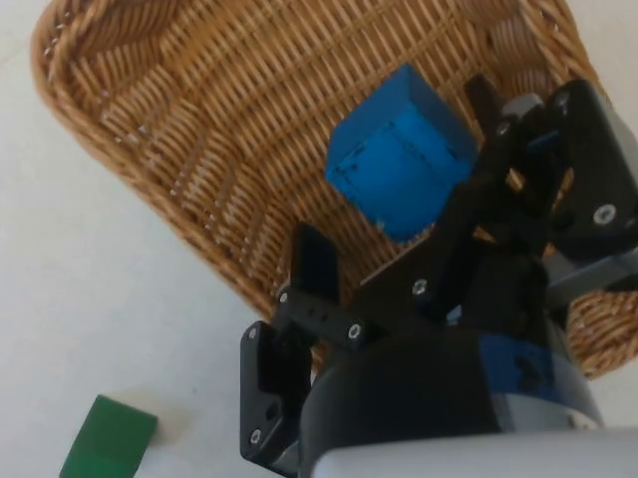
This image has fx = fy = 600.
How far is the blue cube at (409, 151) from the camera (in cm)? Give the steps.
True size: about 6.0 cm
Opposite edges: (352, 204), (452, 112)
Apparent size = sqrt((452 - 352)^2 + (204 - 112)^2) = 136 px
Distance from the camera = focal length * true size / apparent size = 600 * 6.0 / 136 = 26.5 cm
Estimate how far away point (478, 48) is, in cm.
27.9
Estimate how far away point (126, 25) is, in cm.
26.1
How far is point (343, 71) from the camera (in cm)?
28.7
